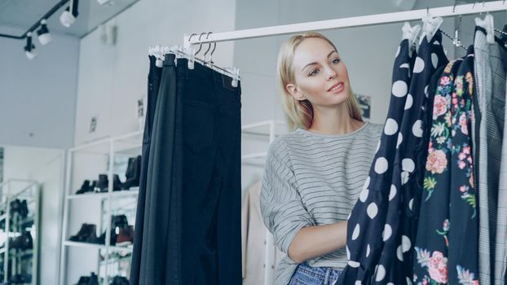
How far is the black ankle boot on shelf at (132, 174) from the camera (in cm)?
566.0
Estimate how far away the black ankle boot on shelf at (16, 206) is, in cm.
802.3
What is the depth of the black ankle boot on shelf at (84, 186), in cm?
668.9
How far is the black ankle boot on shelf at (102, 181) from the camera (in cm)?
621.5
